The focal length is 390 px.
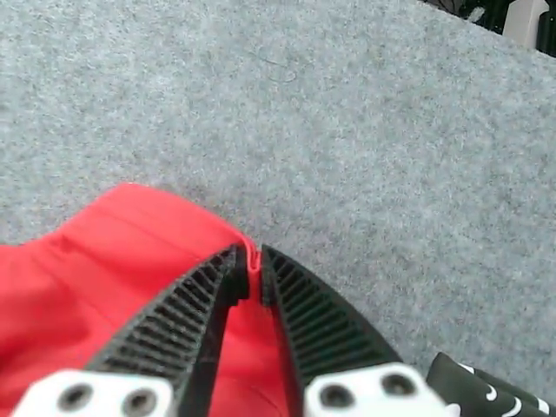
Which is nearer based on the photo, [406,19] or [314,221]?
[314,221]

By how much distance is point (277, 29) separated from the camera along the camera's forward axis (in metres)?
0.219

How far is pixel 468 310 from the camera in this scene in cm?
19.5

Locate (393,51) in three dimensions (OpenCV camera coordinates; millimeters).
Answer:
(67, -85, 222)

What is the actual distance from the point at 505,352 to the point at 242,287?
0.144 meters

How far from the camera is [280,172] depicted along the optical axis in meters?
0.201

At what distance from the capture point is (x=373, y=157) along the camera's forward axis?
0.207 m

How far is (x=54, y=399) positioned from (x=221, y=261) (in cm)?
6.5

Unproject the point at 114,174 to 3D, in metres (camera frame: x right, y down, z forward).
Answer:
(-0.078, -0.014, 0.194)

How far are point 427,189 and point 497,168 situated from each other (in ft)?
0.136

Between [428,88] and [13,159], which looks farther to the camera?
[428,88]

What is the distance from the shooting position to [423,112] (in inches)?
8.48

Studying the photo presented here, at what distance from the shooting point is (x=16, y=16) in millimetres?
208

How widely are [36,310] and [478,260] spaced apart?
20.4cm

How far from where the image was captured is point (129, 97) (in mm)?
203

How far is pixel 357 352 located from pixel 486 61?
0.677 feet

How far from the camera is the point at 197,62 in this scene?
0.210 metres

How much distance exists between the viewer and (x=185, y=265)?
0.165 meters

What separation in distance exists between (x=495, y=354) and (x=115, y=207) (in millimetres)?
192

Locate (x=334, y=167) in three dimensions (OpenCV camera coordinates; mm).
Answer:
(32, -19, 204)
